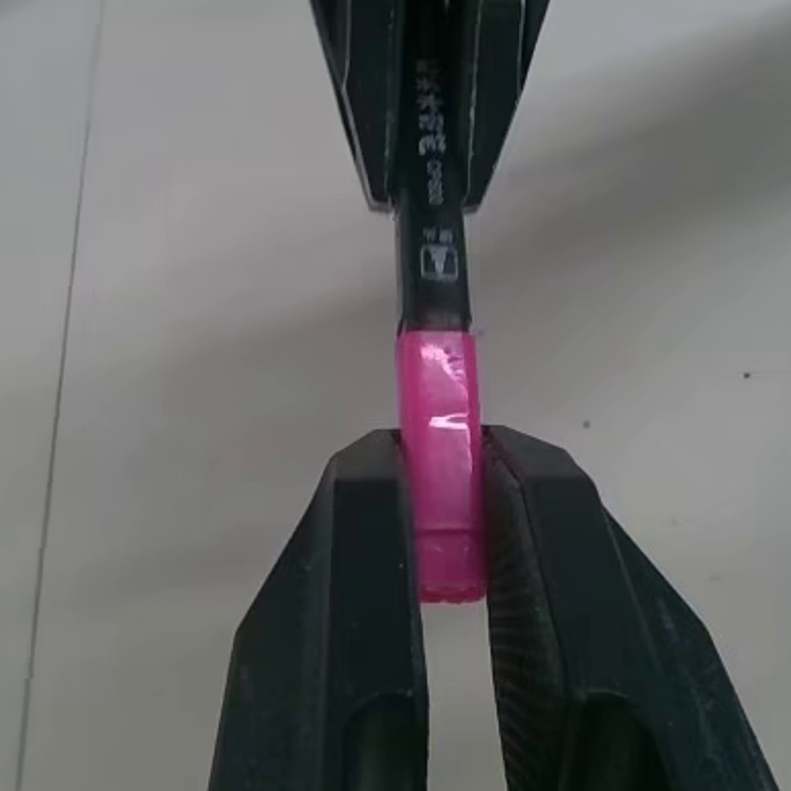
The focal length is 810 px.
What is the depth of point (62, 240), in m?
0.331
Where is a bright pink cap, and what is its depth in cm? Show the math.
Location: (436, 358)
Edges: (435, 332), (451, 601)
Span in the image = √((451 - 435)² + (601 - 332)²) = 269 px
Real span ≈ 3.1 cm
Depth = focal length × real span / span in the image = 810 × 3.1 / 269 = 9.3 cm
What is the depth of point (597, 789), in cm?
6.2
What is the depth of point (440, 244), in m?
0.102
